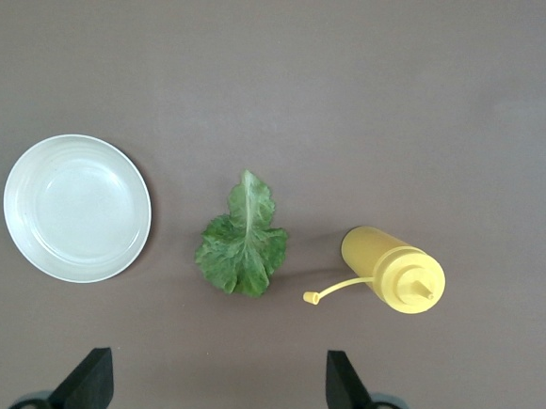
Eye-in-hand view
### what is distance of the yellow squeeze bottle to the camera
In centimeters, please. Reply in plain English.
It's about 34 centimeters away.

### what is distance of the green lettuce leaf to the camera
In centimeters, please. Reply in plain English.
It's about 49 centimeters away.

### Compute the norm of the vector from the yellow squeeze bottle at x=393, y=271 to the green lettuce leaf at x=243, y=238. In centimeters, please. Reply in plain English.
Just about 21 centimeters.

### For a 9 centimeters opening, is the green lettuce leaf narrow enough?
No

